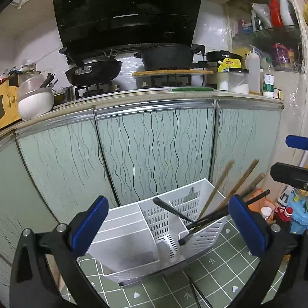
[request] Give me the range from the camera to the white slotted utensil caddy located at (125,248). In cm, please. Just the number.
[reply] 18
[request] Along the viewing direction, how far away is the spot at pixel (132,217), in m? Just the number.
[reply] 0.20
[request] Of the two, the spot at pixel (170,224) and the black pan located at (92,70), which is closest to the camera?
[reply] spot at pixel (170,224)
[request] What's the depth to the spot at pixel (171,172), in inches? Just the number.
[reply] 24
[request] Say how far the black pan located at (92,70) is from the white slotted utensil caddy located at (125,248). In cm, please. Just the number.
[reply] 69
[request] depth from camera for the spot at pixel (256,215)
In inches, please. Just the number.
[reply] 3
